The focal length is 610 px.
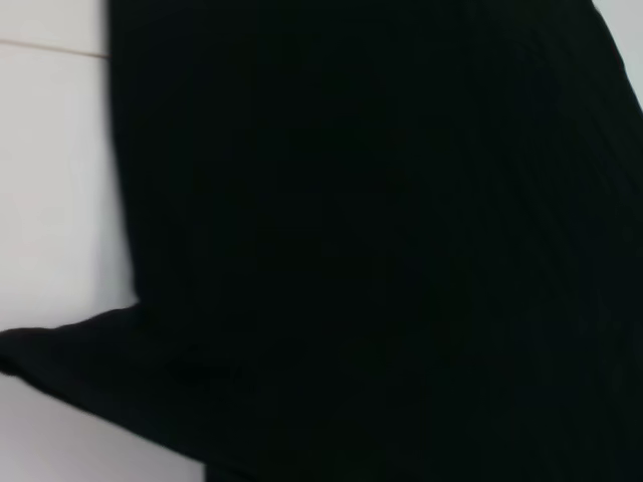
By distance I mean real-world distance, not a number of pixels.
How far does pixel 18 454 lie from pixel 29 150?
0.137 m

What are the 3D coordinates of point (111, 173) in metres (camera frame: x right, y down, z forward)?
(-0.100, -0.035, 0.302)

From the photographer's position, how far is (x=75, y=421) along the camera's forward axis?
0.811 ft

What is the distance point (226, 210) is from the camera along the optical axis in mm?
322

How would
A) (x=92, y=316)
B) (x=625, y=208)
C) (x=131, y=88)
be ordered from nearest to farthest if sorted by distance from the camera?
(x=92, y=316)
(x=131, y=88)
(x=625, y=208)

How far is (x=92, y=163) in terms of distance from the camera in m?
0.300

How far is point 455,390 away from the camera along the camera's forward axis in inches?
13.44

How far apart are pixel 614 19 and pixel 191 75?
20.85 inches

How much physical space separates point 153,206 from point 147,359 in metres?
0.079

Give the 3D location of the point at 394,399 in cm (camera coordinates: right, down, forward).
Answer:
(4.1, 8.1, 31.9)

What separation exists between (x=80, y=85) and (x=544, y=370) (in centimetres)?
31.3

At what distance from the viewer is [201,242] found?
0.306 m

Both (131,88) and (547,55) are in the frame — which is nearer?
(131,88)

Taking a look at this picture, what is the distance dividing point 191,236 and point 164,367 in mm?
68

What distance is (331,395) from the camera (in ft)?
0.989

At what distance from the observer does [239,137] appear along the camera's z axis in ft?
1.141

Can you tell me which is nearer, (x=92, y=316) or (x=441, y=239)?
(x=92, y=316)

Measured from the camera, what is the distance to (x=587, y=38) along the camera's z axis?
0.603 m

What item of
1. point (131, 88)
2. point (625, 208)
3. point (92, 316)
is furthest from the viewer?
point (625, 208)

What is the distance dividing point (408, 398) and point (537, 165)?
0.243 m

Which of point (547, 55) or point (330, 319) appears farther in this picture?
point (547, 55)

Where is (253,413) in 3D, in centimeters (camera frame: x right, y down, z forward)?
(-2.8, 7.7, 27.9)

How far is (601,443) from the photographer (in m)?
0.377
